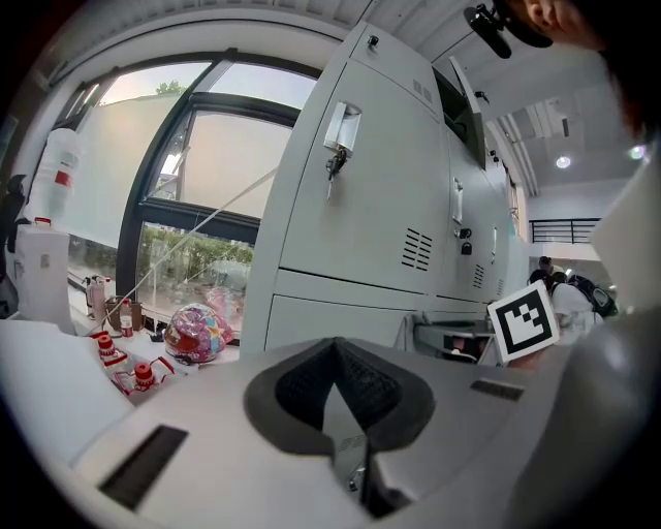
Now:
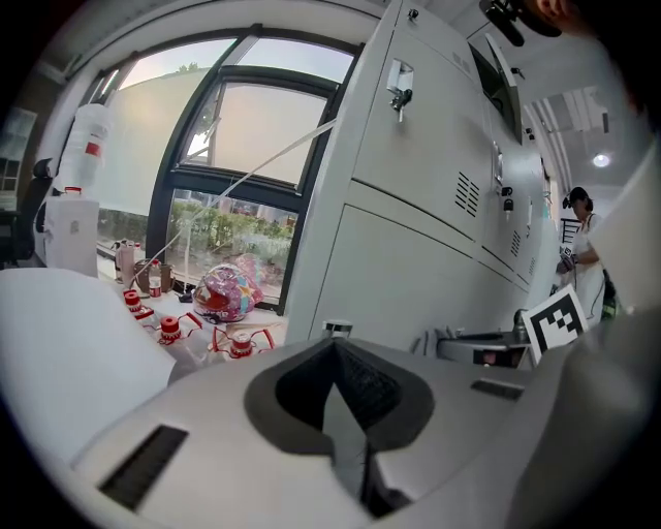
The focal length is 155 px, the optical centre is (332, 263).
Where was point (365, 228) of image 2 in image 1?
[297, 314]
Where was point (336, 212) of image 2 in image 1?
[266, 303]
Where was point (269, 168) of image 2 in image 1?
[236, 206]
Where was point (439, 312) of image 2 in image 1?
hidden
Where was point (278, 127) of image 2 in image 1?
[246, 159]
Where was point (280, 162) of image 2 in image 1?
[247, 197]
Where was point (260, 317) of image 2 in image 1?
[234, 355]
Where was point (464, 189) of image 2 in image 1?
[413, 246]
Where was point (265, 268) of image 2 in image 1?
[237, 301]
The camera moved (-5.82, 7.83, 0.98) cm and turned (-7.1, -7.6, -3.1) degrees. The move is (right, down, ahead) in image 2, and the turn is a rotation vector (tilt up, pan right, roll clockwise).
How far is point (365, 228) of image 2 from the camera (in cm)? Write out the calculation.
Match in image 1: (297, 314)
Lens distortion: small
Without the rotation = (297, 314) rotated by (7.1, 7.6, 3.1) degrees = (317, 291)
Shift in y = 291 − 228 = 63 px
Pixels from centre = 291 − 263 = 28 px
Depth = (focal length × move down − pixels from centre × move ahead) ÷ shift = (155 × 7.83 − 28 × 0.98) ÷ 63 = (1213.65 − 27.44) ÷ 63 = 1186.21 ÷ 63 = 18.8 cm
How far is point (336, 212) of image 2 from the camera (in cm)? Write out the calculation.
Match in image 1: (266, 303)
Lens distortion: small
Without the rotation = (266, 303) rotated by (7.1, 7.6, 3.1) degrees = (289, 279)
Shift in y = 279 − 212 = 67 px
Pixels from centre = 279 − 263 = 16 px
Depth = (focal length × move down − pixels from centre × move ahead) ÷ shift = (155 × 7.83 − 16 × 0.98) ÷ 67 = (1213.65 − 15.68) ÷ 67 = 1197.97 ÷ 67 = 17.9 cm
